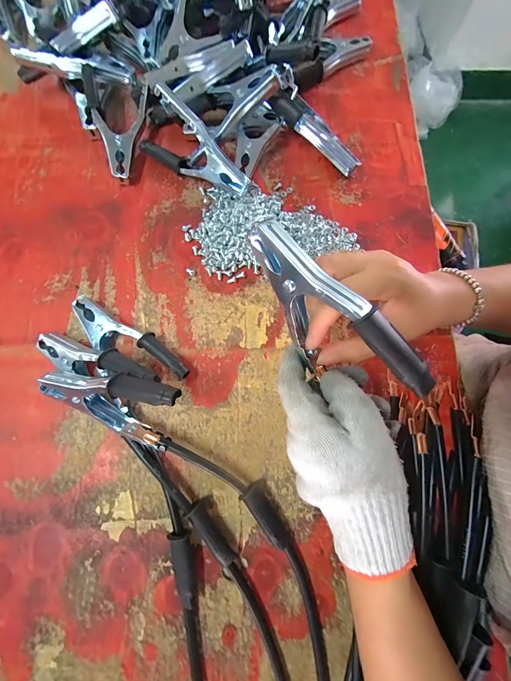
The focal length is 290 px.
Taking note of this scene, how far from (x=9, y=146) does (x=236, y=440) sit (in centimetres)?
48.8

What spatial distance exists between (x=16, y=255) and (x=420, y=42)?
1.92 m

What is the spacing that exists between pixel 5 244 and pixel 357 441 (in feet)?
1.47

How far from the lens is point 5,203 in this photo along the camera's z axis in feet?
1.23

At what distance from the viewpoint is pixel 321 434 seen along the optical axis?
7.40 inches

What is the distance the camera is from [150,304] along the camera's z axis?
34.0cm

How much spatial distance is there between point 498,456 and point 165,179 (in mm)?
442

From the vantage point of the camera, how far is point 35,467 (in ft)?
0.98

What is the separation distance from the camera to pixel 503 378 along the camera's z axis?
0.852 feet

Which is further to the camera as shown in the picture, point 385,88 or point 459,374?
point 385,88

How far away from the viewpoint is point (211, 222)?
0.35m

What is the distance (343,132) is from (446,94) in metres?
1.37

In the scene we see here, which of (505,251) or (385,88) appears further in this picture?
(505,251)

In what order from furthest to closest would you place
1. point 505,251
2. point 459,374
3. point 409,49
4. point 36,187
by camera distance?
point 409,49, point 505,251, point 36,187, point 459,374

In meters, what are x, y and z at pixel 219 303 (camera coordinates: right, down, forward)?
(-0.042, -0.043, 0.341)

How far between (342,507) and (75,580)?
0.897ft

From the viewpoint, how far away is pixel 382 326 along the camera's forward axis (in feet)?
0.57

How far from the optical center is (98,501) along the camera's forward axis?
29.3 cm

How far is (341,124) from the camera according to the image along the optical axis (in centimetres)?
40.7

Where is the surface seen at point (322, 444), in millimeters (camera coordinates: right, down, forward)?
(43, 66, 186)

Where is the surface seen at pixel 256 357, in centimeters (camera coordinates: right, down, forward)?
(0.2, 1.9, 32.6)

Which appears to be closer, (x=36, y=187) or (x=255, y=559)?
(x=255, y=559)

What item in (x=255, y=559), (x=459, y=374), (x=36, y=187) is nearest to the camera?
(x=255, y=559)
